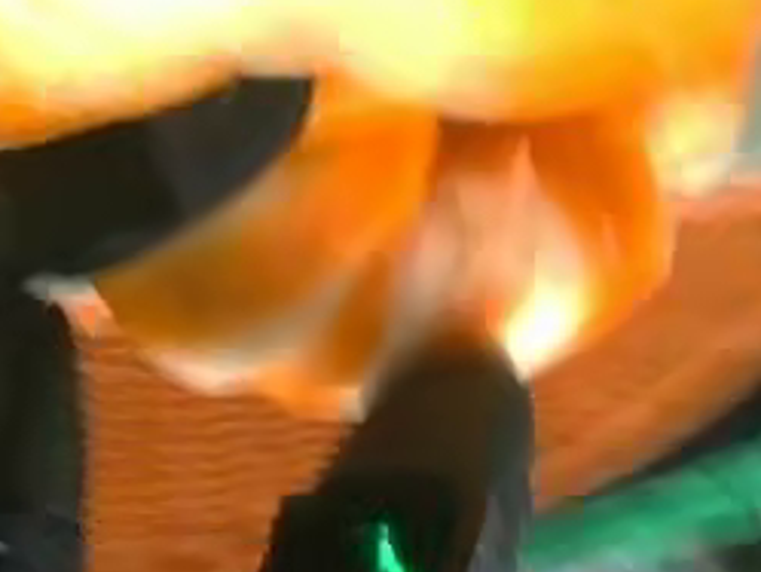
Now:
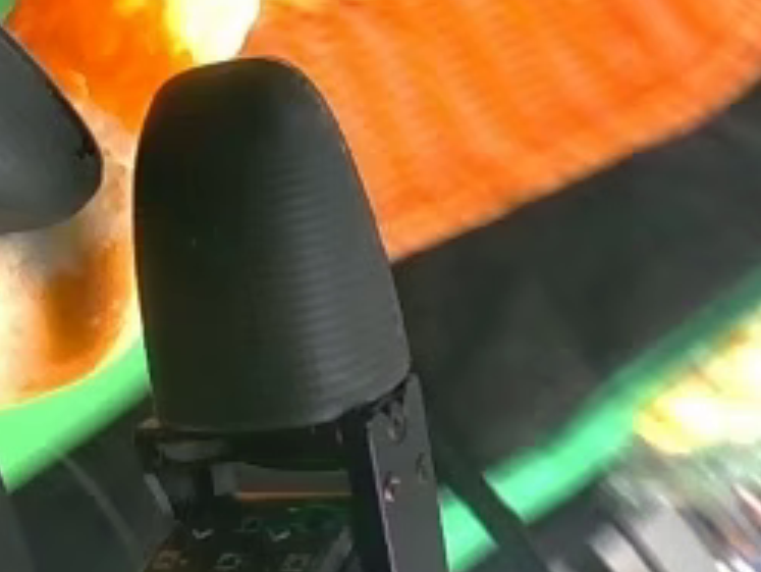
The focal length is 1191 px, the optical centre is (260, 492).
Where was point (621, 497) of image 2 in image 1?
out of view
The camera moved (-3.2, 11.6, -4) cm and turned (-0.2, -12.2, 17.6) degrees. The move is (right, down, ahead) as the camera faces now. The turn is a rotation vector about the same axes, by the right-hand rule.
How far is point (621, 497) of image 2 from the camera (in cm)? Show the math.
Same point in image 1: out of view, so can't triangulate
Depth by eye ≈ 107.8 cm
